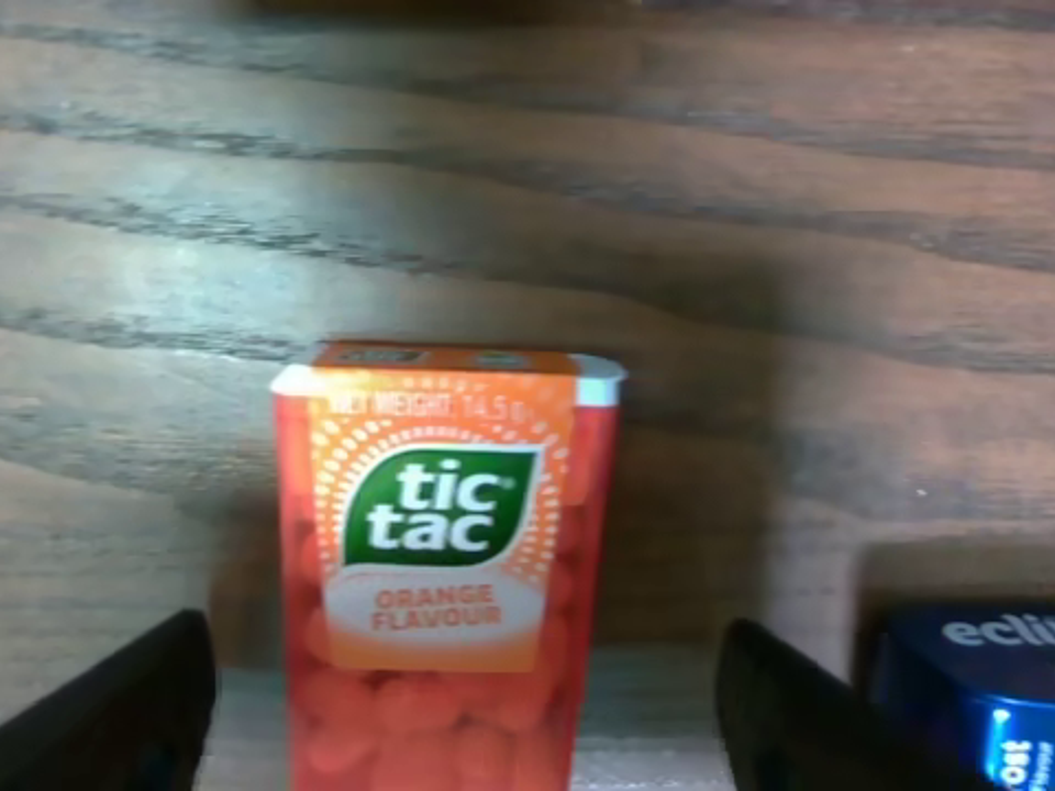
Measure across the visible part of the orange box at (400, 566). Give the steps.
Real span ≈ 3.8 cm
Endpoints: (282, 566), (596, 566)
Span in the image = 596 − 282 = 314 px
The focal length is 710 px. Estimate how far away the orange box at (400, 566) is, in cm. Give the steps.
Distance = focal length × real span ÷ span in the image = 710 × 3.8 ÷ 314 = 8.6 cm
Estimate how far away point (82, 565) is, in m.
0.10
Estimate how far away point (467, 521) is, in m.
0.08
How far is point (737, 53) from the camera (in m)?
0.09
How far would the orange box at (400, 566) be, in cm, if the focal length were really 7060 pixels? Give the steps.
Distance = focal length × real span ÷ span in the image = 7060 × 3.8 ÷ 314 = 85.4 cm
